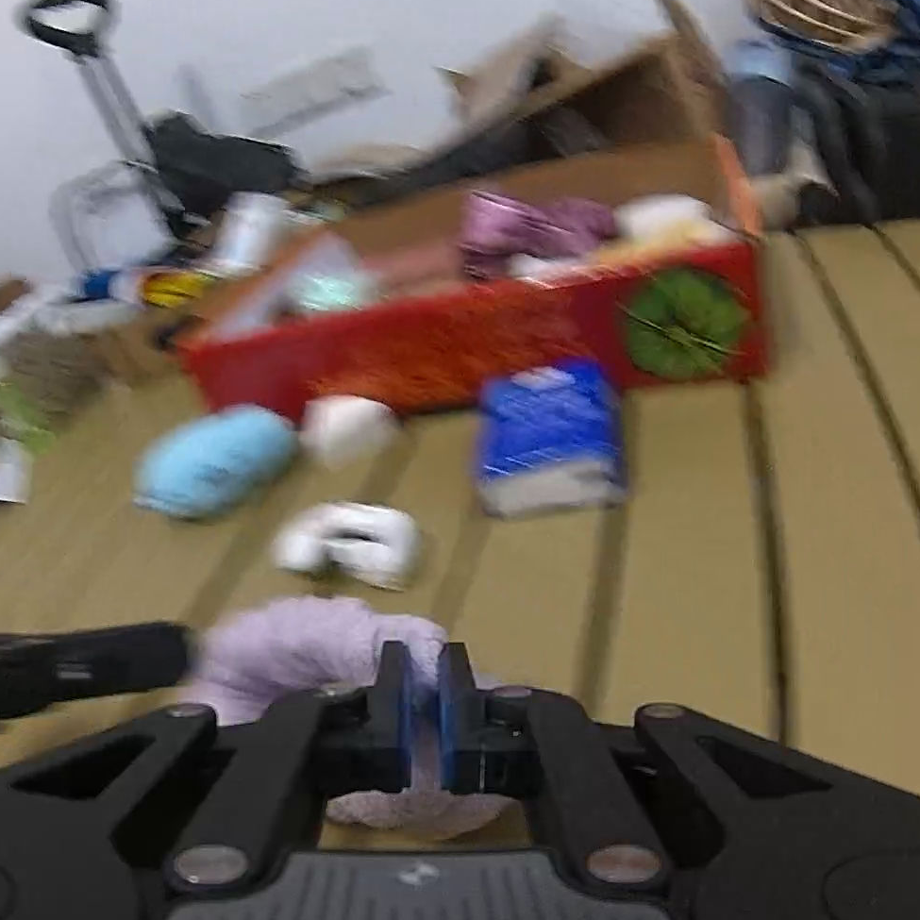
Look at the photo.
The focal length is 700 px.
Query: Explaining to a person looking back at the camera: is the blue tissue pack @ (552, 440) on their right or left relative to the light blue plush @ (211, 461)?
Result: left
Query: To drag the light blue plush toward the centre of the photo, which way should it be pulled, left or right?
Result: right
